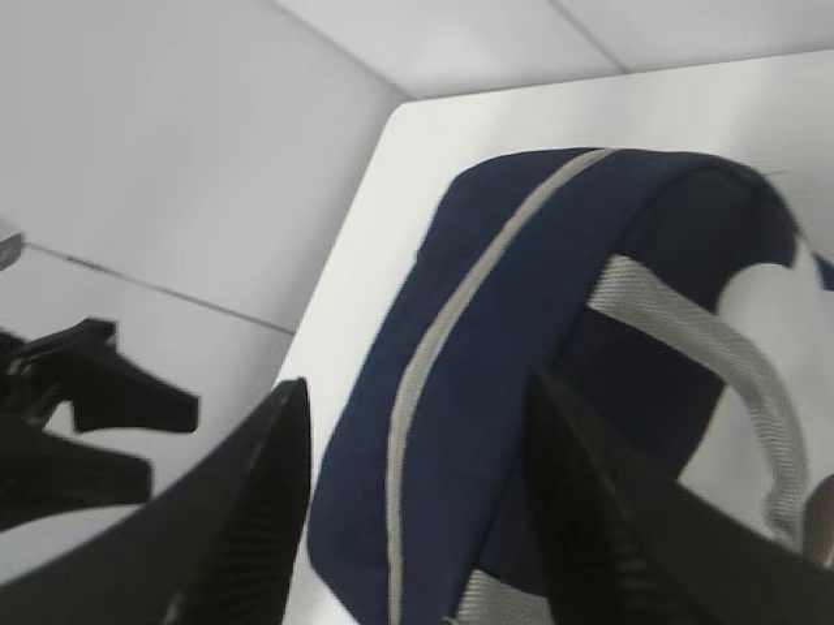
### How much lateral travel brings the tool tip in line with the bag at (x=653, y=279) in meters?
0.086m right or so.

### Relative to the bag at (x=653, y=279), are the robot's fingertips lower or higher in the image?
In the image, the robot's fingertips appear lower than the bag at (x=653, y=279).

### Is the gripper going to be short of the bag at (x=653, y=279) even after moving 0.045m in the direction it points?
yes

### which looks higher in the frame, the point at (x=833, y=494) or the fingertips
In the frame, the fingertips appear higher than the point at (x=833, y=494).

